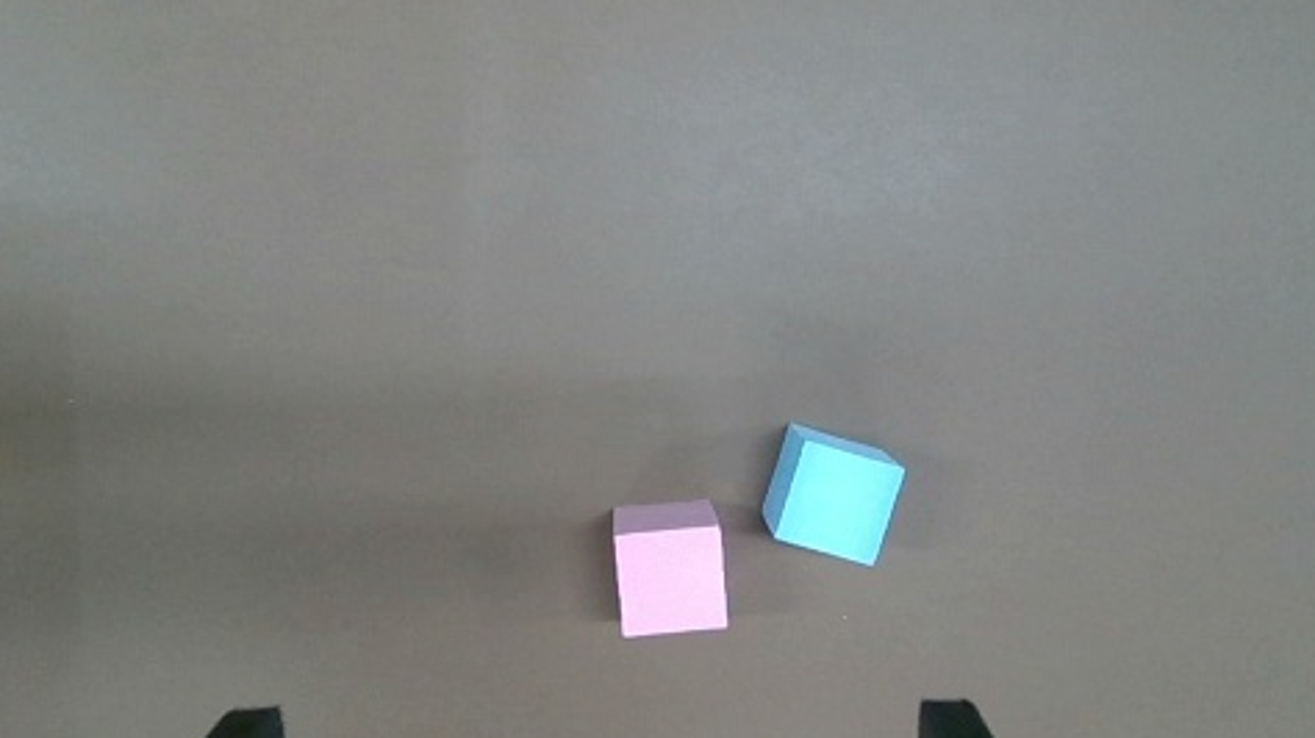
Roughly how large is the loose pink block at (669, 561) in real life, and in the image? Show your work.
Physical size ≈ 7.6 cm
Endpoints: (664, 502), (675, 632)
Apparent size = √((675 − 664)² + (632 − 502)²) = 130 px
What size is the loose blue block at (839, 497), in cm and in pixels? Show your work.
Physical size ≈ 7.1 cm
Endpoints: (772, 477), (892, 514)
Apparent size = √((892 − 772)² + (514 − 477)²) = 126 px
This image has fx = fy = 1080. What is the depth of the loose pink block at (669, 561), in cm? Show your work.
Distance = focal length × physical size ÷ apparent size = 1080 × 7.6 ÷ 130 = 63.1 cm
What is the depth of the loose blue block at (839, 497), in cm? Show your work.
Distance = focal length × physical size ÷ apparent size = 1080 × 7.1 ÷ 126 = 60.9 cm
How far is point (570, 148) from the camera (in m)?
0.64
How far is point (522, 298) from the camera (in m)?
0.65
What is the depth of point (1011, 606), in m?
0.68
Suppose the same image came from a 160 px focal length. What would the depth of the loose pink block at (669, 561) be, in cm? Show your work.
Distance = focal length × physical size ÷ apparent size = 160 × 7.6 ÷ 130 = 9.4 cm
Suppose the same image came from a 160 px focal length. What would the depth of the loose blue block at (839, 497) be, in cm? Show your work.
Distance = focal length × physical size ÷ apparent size = 160 × 7.1 ÷ 126 = 9.0 cm
